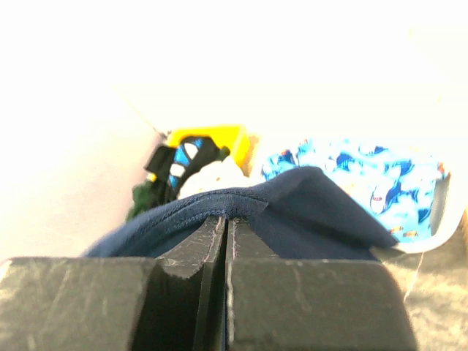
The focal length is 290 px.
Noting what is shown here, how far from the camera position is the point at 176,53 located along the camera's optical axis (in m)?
0.676

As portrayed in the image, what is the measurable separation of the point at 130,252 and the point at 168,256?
0.153 ft

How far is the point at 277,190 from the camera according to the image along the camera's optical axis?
0.151 m

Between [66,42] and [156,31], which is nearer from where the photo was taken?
[156,31]

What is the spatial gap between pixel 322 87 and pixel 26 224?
0.751 m

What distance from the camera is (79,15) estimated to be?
648mm

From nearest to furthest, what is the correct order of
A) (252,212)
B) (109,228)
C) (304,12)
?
(252,212) → (304,12) → (109,228)

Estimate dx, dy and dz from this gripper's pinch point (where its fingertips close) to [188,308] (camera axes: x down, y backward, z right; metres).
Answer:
(0.006, 0.096, -0.004)

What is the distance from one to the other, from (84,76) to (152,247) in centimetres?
81.9

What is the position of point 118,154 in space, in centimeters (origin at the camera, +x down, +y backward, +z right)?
(-5.9, -87.0, -36.9)

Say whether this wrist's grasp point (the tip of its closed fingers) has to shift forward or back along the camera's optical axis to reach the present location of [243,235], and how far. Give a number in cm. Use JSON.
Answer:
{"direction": "back", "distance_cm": 5.2}

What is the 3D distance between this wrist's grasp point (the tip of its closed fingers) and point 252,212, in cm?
2.4

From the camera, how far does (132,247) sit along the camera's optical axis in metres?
0.118

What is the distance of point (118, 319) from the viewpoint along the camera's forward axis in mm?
30

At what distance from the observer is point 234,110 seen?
0.810m

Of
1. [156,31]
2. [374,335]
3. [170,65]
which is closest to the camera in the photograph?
[374,335]

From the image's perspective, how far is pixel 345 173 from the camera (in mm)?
546

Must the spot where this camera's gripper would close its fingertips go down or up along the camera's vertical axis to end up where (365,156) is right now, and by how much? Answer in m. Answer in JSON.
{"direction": "up", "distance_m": 0.051}

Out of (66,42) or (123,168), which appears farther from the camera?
(123,168)

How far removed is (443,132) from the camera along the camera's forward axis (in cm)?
47.8

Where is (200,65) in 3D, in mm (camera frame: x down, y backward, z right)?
(-260, -692, -96)

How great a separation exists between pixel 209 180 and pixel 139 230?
499mm

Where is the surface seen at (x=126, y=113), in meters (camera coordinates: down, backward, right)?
(-0.188, -0.894, -0.355)

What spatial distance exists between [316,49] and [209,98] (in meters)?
0.327

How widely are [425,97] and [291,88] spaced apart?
277 millimetres

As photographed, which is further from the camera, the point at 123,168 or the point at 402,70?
the point at 123,168

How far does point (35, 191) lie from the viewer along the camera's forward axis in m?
0.675
